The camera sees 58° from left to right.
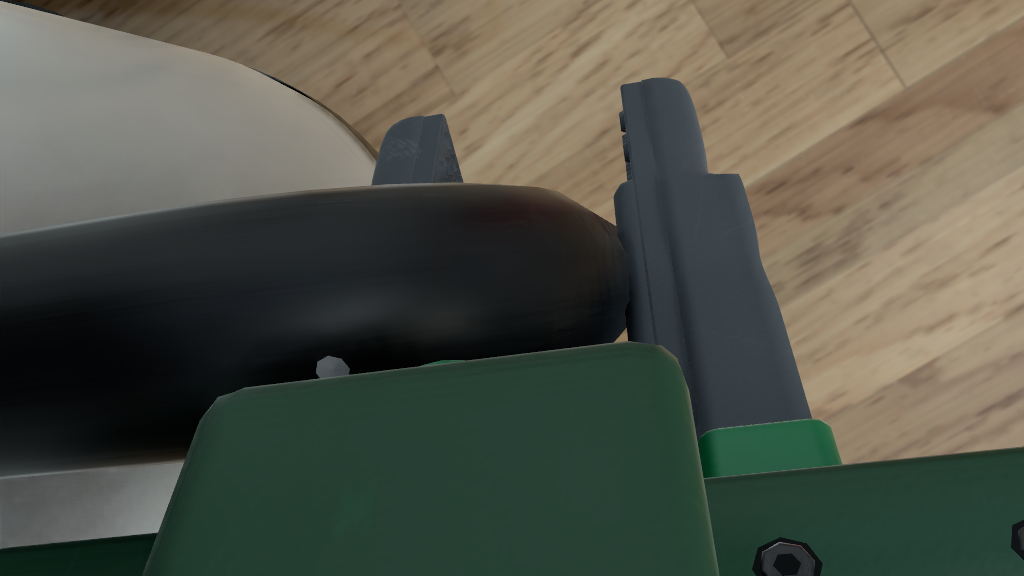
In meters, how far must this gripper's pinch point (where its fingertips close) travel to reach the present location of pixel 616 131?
0.179

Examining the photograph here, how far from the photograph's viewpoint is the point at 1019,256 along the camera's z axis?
0.313m

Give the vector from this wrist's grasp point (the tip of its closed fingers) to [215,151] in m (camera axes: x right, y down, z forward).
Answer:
(-0.059, -0.005, 0.010)

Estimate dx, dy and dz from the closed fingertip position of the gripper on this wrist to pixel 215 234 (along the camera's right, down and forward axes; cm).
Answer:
(-3.1, 1.6, -7.9)

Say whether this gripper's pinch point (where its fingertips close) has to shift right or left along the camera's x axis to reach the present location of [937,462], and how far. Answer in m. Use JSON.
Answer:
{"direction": "right", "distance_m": 0.027}

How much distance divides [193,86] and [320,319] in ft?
0.406

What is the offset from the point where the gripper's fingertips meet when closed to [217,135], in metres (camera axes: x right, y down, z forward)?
(-0.061, -0.008, 0.015)

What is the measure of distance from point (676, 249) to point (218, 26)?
11.22 inches

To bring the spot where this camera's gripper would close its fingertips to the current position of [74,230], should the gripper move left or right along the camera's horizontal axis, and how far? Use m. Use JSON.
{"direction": "left", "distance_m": 0.045}

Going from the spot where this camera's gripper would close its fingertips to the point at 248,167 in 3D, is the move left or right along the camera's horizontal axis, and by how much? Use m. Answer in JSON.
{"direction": "left", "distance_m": 0.056}

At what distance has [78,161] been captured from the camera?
0.128 metres

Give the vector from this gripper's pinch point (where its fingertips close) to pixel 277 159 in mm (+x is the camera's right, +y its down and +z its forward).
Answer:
(-54, -6, 33)

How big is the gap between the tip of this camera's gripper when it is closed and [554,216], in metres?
0.065

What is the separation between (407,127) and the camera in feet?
0.481

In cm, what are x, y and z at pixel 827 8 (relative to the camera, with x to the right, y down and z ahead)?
(10.9, -9.7, 32.0)

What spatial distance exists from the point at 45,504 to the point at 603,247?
0.074m

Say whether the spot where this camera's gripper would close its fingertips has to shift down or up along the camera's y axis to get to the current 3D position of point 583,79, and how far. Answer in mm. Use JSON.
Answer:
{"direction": "up", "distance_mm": 54}

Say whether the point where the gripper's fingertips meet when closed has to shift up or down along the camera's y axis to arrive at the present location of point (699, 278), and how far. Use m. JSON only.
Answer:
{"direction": "down", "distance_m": 0.019}

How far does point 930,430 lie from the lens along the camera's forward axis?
318 mm

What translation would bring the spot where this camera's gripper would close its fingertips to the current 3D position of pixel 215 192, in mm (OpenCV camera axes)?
(-57, 4, 2)
